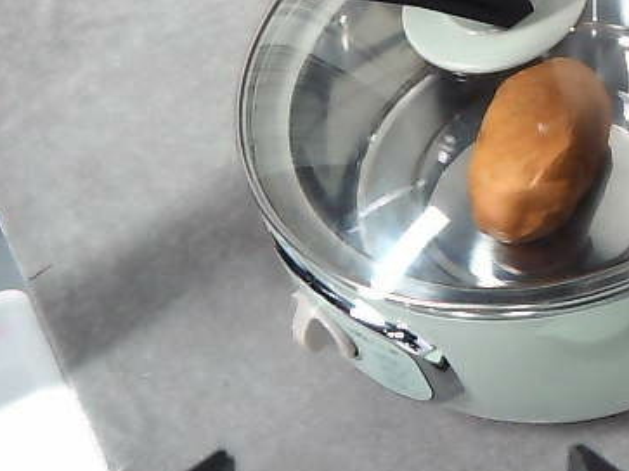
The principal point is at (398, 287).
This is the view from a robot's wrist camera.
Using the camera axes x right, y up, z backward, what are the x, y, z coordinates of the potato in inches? (2.5, 2.4, -13.4)
